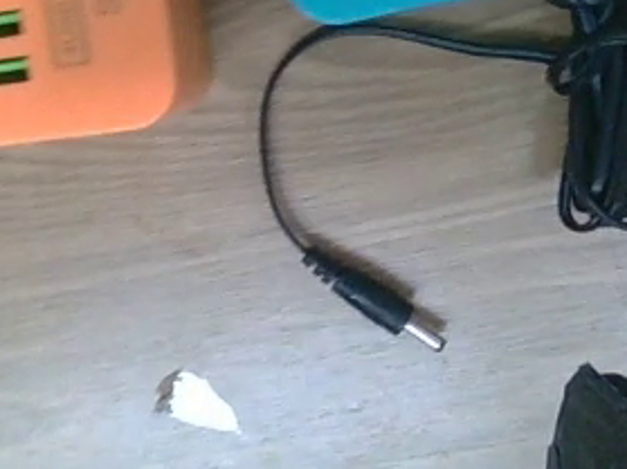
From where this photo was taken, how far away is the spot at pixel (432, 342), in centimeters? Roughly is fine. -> It's about 20cm away.
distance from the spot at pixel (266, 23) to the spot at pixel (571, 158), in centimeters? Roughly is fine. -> I'd say 7cm.
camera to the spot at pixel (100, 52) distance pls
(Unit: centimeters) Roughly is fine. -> It's roughly 17cm from the lens.
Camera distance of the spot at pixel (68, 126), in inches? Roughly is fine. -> Looks like 7in.
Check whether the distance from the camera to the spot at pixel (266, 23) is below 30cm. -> yes
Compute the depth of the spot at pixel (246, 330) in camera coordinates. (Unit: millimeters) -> Its depth is about 211mm.
